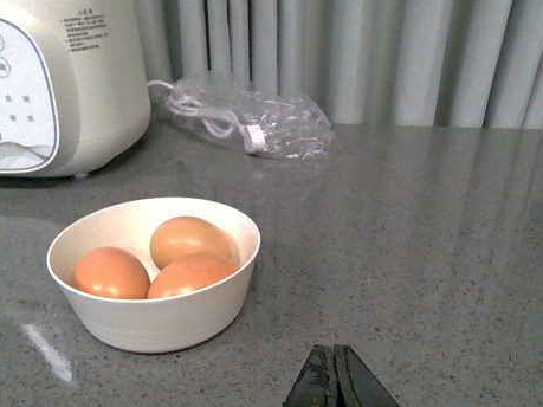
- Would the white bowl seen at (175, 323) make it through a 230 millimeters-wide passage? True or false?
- true
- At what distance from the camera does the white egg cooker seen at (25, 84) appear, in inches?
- around 15 inches
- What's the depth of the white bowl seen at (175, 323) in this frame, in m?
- around 0.24 meters
